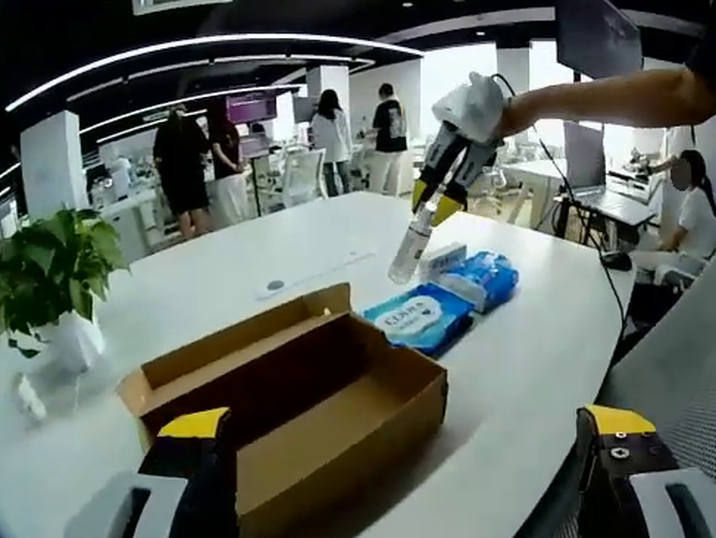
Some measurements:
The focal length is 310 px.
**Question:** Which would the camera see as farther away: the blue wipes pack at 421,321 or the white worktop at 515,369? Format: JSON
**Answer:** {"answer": "blue wipes pack"}

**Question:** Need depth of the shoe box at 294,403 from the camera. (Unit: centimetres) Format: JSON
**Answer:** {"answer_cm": 35.1}

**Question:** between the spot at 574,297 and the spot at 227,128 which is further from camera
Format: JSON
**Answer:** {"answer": "spot at 227,128"}

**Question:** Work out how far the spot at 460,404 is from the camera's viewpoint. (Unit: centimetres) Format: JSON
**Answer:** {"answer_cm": 33.4}

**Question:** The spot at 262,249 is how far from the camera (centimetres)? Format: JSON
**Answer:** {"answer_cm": 86.7}

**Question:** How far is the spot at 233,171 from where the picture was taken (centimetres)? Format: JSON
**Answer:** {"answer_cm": 268.7}

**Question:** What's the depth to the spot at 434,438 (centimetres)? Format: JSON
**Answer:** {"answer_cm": 29.6}

